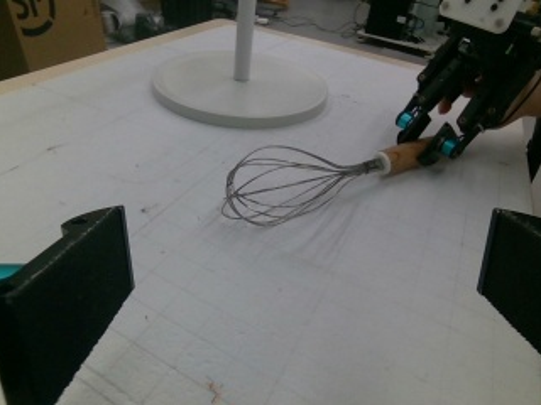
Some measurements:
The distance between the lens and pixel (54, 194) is 26.4 centimetres.
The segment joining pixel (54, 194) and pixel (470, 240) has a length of 30.8 centimetres.
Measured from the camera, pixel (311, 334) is 19.8 centimetres away.
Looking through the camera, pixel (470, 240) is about 27.3 centimetres away.
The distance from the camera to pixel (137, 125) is 35.4 centimetres.
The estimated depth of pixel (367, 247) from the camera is 25.6 centimetres.
